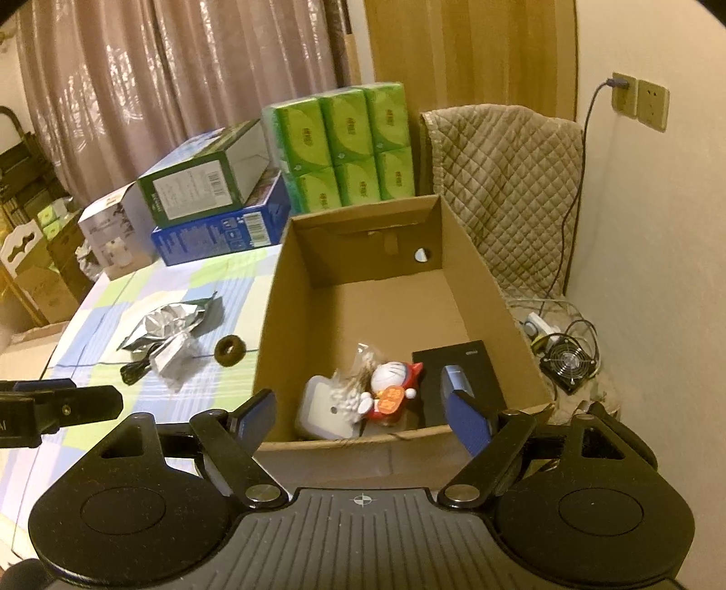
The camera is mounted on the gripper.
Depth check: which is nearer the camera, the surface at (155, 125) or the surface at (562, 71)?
The surface at (562, 71), I think.
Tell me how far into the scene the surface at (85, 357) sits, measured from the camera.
Approximately 0.493 metres.
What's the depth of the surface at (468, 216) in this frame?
Maybe 0.732 metres.
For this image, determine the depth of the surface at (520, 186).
0.696 metres.
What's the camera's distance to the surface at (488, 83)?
Its depth is about 0.587 metres.
